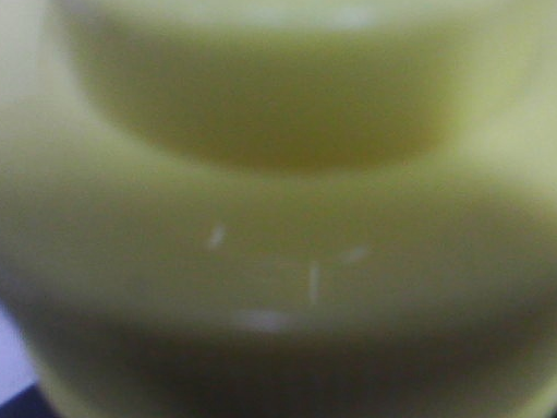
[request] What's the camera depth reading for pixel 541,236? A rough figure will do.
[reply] About 0.31 m.
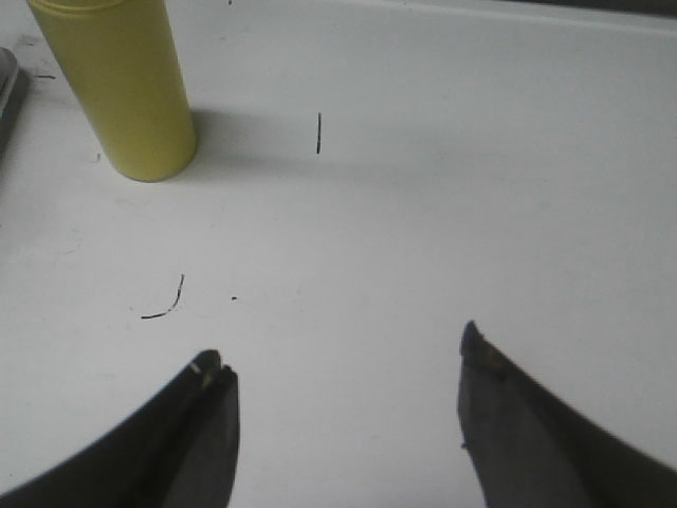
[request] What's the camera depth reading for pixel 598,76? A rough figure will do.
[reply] About 0.46 m.
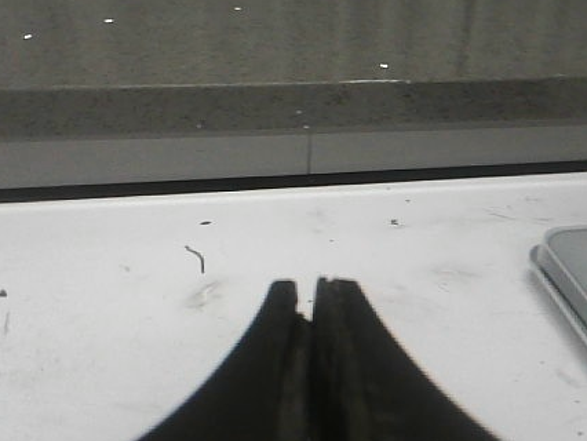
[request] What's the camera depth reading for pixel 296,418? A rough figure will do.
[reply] About 0.08 m.
